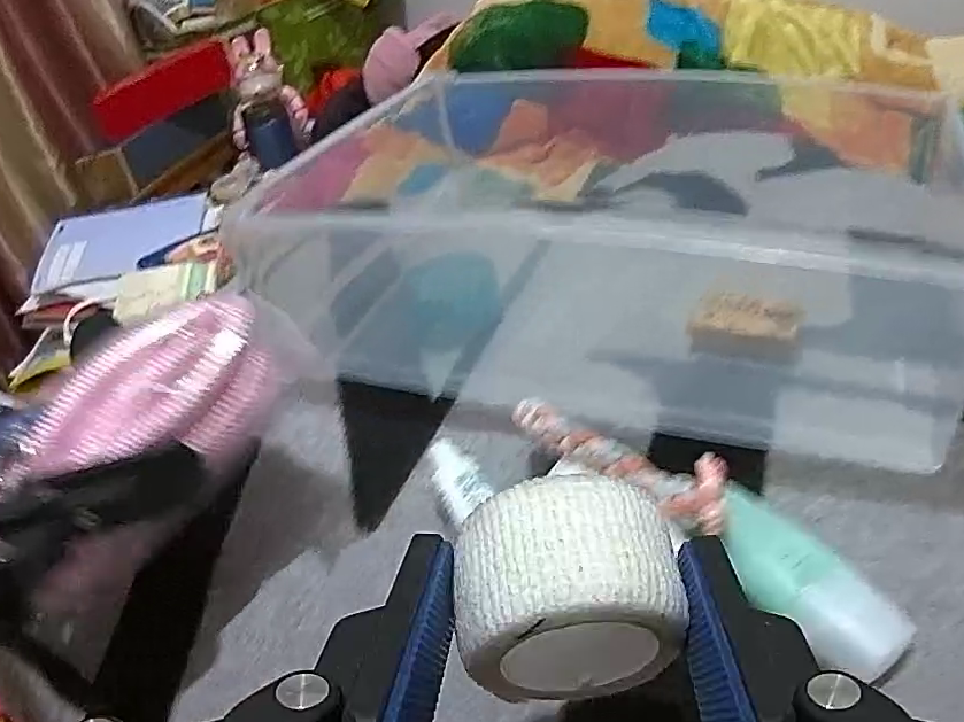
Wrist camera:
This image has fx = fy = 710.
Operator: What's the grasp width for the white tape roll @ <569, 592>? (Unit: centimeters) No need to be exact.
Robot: It measures about 3 cm.
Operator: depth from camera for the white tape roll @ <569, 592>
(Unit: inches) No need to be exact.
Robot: Approximately 4 in.
